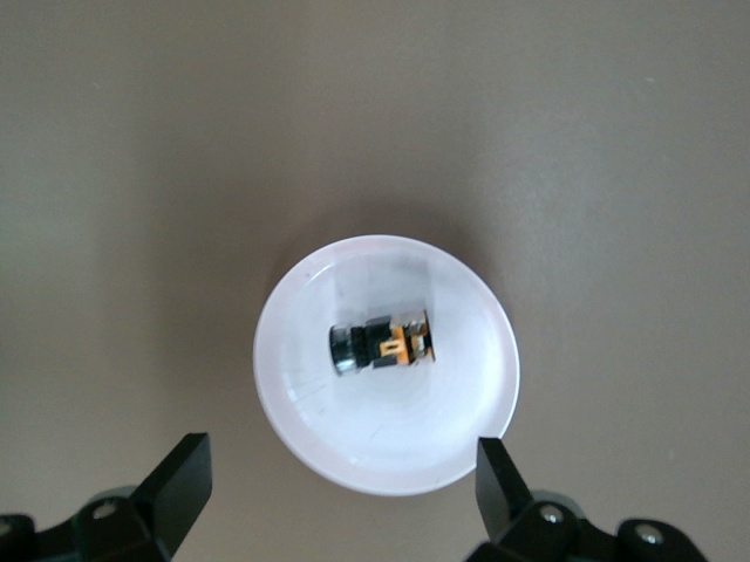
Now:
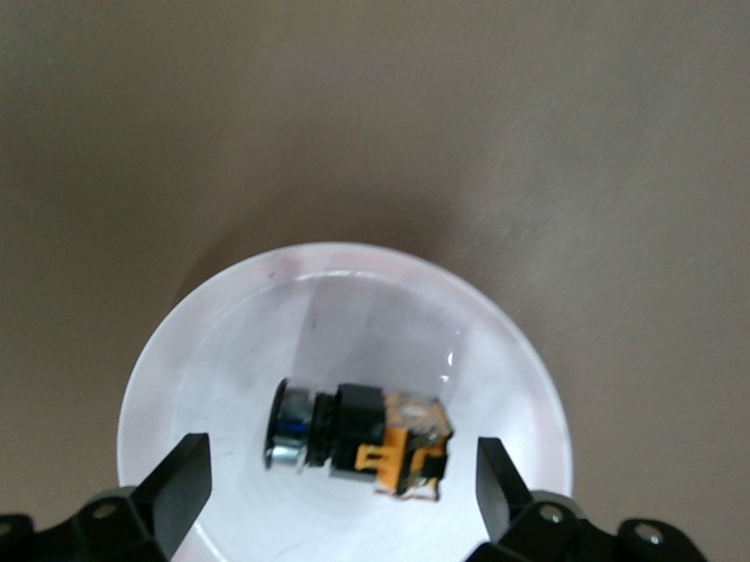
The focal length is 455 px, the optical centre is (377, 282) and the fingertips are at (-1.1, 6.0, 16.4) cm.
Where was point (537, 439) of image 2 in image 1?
[486, 309]
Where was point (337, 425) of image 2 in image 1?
[366, 338]
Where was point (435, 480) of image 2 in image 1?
[429, 349]
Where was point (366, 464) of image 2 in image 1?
[387, 352]
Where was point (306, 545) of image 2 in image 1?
[386, 425]
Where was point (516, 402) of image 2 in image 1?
[467, 294]
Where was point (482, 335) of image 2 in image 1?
[435, 264]
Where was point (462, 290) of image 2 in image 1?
[412, 243]
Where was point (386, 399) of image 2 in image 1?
[392, 318]
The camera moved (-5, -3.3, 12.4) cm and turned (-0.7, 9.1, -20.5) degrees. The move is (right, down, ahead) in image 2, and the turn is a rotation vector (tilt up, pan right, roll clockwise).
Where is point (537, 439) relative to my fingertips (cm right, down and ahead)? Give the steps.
In image 1: (486, 309)
Lens distortion: small
Without the rotation = (486, 309) rotated by (0.7, -9.1, 20.5) degrees = (398, 326)
Shift in x = 398 - 537 = -139 px
Pixels from centre = 398 - 377 = 21 px
Depth = (focal length * move right - pixels from centre * move ahead) / shift = (455 * (-5) - 21 * 12.4) / (-139) = (-2275 - 260.4) / (-139) = -2535.4 / (-139) = 18.2 cm
Right of the camera = (x - centre x) * depth / focal length = (537 - 377) * 18.2 / 455 = 6.4 cm
Down from the camera = (y - centre y) * depth / focal length = (439 - 282) * 18.2 / 455 = 6.3 cm
From the fingertips = (right, down, depth) - fingertips = (6.4, 6.3, 18.2) - (-1.1, 6.0, 16.4) = (7.5, 0.3, 1.8) cm
Between the fingers? no
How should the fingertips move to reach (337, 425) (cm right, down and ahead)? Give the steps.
In image 1: (366, 338)
Lens distortion: small
Without the rotation = (366, 338) rotated by (0.7, -9.1, 20.5) degrees = (276, 313)
Shift in y = 313 - 425 = -112 px
Pixels from centre = 313 - 282 = 31 px
Depth = (focal length * move down - pixels from centre * move ahead) / shift = (455 * (-3.3) - 31 * 12.4) / (-112) = (-1501.5 - 384.4) / (-112) = -1885.9 / (-112) = 16.8 cm
Right of the camera = (x - centre x) * depth / focal length = (337 - 377) * 16.8 / 455 = -1.5 cm
Down from the camera = (y - centre y) * depth / focal length = (425 - 282) * 16.8 / 455 = 5.3 cm
From the fingertips = (right, down, depth) - fingertips = (-1.5, 5.3, 16.8) - (-1.1, 6.0, 16.4) = (-0.4, -0.7, 0.4) cm
Between the fingers? yes
